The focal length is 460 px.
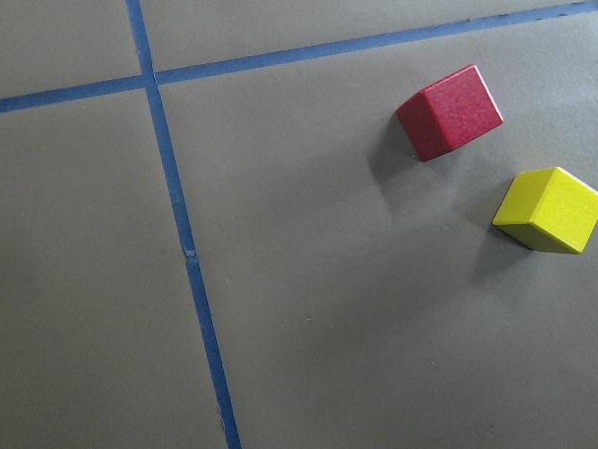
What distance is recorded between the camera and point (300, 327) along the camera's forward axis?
354 millimetres

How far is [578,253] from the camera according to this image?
342 millimetres

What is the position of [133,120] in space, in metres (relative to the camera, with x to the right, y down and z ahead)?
(-0.122, -0.076, 0.337)

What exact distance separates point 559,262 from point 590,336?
70 mm

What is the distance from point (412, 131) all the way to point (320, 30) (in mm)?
109

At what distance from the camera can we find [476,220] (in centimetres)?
38.0

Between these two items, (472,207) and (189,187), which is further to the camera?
(472,207)

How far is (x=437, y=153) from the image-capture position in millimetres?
343

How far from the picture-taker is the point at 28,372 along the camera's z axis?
32.0 cm

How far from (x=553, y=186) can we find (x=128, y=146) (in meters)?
0.314

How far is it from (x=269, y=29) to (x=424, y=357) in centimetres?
28.7

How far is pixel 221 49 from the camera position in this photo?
0.349 meters

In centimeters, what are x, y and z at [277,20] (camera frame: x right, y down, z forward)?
(-1.7, -15.9, 35.6)

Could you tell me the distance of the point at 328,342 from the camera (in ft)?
1.171

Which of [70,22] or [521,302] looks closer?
[70,22]

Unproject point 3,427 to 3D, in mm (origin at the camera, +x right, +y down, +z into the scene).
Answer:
(-206, 142, 316)

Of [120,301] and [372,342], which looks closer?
[120,301]

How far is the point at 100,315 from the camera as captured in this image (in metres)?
0.329

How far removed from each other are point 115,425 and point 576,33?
1.617 feet

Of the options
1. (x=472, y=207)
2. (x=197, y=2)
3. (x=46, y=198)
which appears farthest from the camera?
(x=472, y=207)

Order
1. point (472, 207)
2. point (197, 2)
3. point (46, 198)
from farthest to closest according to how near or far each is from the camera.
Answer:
point (472, 207), point (197, 2), point (46, 198)

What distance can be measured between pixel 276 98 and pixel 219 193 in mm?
87

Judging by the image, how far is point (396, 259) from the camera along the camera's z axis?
0.368m
